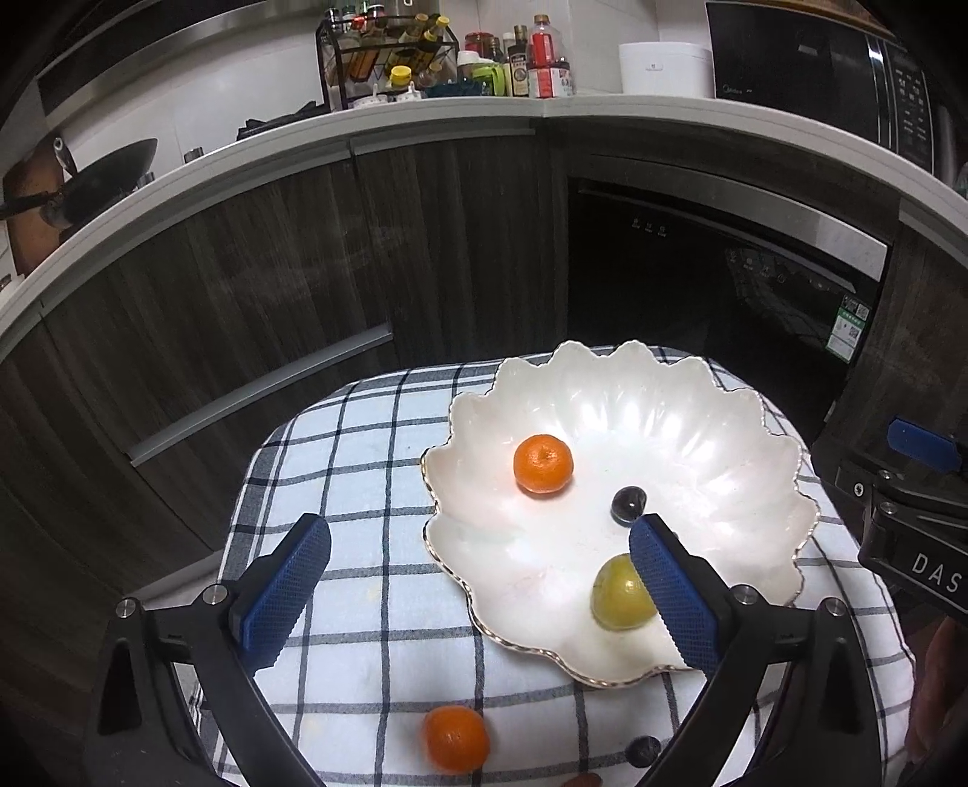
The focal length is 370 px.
What would you say the width of the mandarin at <542, 460> is? (Unit: cm)

4.6 centimetres

Which has more distance from the camera: the cloth or the yellow-green fruit?

the cloth

Tell me how far into the scene the mandarin at <542, 460> sits, measured from the camera. (Unit: cm)

27.3 centimetres

